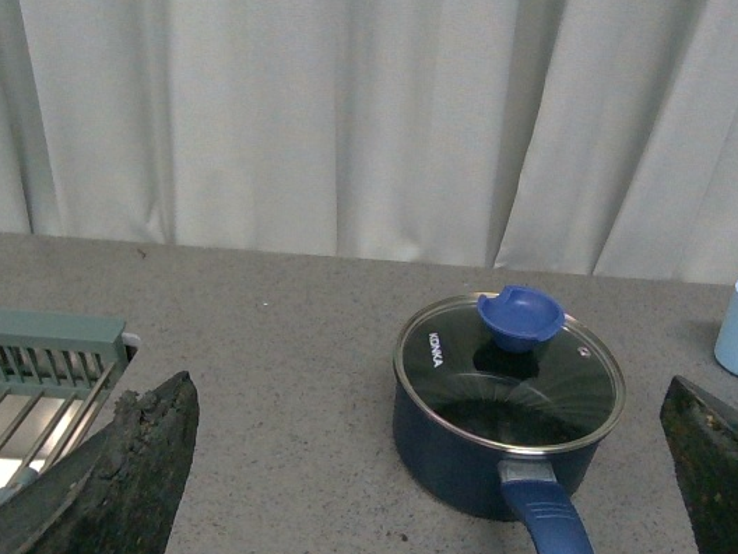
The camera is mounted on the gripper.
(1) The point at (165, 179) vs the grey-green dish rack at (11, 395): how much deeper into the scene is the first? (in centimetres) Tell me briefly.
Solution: I'd say 10.2 centimeters.
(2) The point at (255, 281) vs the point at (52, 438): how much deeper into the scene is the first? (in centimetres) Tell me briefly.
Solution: I'd say 12.5 centimeters.
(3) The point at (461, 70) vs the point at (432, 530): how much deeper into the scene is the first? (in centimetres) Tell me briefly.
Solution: I'd say 17.7 centimeters.
